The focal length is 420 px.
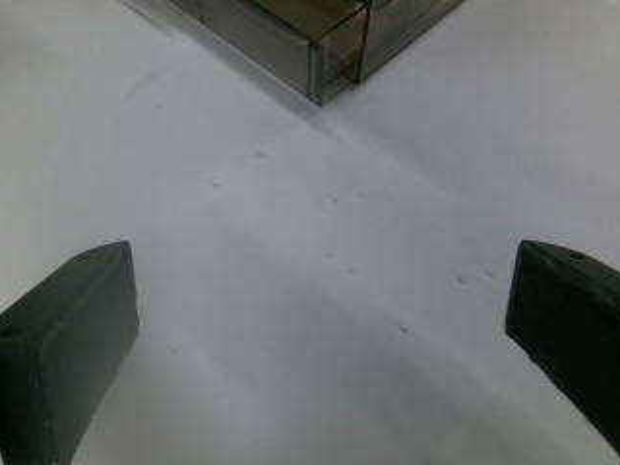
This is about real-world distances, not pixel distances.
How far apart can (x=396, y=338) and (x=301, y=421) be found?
0.133 ft

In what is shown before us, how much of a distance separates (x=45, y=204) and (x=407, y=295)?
144mm

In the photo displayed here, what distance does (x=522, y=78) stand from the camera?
0.636ft

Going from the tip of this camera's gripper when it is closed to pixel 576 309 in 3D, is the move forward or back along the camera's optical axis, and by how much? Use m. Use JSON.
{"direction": "back", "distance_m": 0.033}

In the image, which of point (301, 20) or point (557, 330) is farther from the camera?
point (301, 20)

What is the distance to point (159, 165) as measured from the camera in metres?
0.170

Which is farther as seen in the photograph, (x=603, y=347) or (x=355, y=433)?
(x=355, y=433)

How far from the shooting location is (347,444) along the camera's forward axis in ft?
0.417

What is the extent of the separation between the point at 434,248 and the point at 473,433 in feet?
0.199

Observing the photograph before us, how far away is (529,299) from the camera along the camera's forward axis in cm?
9.1

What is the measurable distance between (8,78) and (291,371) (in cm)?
19.1

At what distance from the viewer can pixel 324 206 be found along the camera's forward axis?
16.3 cm

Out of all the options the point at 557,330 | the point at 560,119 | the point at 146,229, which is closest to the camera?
the point at 557,330

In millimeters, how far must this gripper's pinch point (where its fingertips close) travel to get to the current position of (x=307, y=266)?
39

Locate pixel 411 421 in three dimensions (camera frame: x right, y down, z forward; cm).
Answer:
(3.1, 5.8, 13.0)

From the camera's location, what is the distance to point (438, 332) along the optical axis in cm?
14.2

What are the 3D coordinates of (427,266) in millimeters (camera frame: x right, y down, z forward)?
(41, 12, 153)

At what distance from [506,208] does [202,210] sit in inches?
4.56

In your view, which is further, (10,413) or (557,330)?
(557,330)

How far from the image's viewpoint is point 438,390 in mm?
135

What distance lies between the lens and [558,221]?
16.1 cm

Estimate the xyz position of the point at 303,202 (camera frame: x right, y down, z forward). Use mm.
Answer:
(-3, -12, 163)

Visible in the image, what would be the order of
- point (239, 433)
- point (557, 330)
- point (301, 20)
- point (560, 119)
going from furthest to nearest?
point (301, 20)
point (560, 119)
point (239, 433)
point (557, 330)

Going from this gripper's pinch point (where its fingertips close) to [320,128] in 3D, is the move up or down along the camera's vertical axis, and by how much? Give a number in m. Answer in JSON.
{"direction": "up", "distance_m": 0.050}

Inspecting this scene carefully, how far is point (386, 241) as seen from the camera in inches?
6.17

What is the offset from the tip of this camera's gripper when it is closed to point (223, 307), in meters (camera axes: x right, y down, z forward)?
(-0.031, 0.019, 0.032)

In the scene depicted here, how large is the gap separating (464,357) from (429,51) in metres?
0.140
